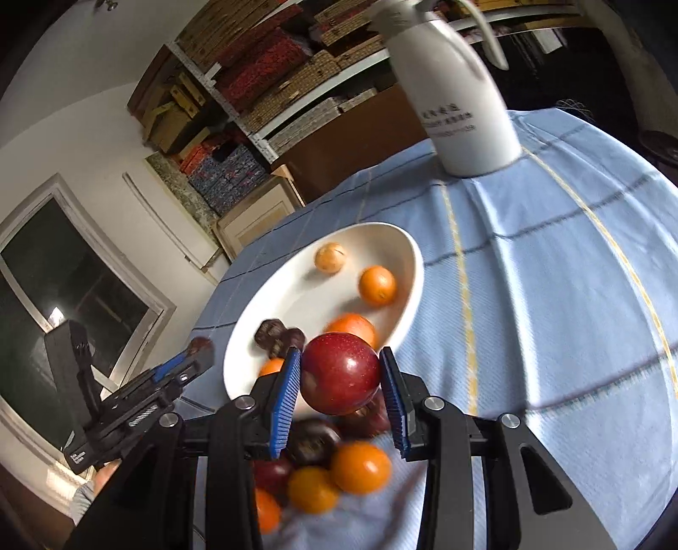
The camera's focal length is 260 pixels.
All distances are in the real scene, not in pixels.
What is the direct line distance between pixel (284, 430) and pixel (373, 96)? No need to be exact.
1.20 m

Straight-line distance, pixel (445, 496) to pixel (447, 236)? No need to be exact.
0.27 m

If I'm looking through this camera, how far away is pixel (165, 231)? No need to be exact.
1.25 m

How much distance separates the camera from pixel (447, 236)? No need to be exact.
0.27 m

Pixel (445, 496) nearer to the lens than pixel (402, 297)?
yep

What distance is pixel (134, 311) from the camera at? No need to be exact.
1.11 m

